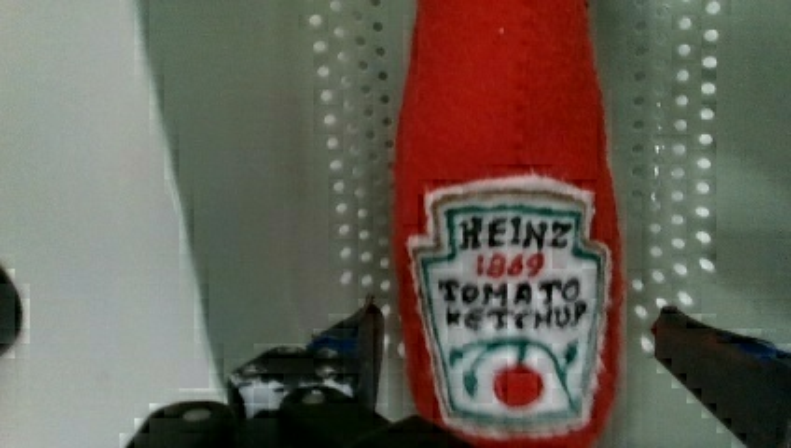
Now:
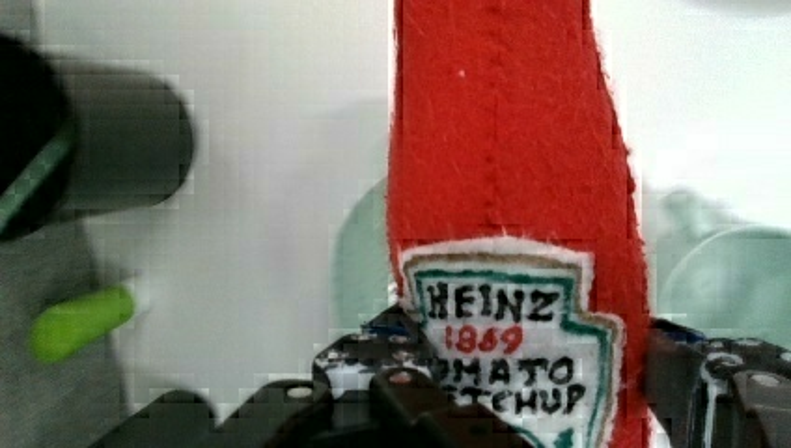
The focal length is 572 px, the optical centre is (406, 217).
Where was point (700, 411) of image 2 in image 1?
on the gripper
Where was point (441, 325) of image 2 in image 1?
moved
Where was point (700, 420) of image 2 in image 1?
on the gripper
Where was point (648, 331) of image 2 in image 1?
on the gripper
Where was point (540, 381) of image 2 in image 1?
moved
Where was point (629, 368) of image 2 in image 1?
moved
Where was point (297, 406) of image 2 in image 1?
on the gripper
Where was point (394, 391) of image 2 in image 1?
on the gripper
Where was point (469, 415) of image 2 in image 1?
on the gripper
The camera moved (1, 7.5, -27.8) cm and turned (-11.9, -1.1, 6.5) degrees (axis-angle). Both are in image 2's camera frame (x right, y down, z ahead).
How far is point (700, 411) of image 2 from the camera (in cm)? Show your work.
Match in image 1: it moves with the camera, so can't triangulate
Depth by eye ≈ 11.9 cm
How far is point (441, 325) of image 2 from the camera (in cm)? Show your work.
Match in image 1: it moved, so can't triangulate
Depth by eye ≈ 13.9 cm
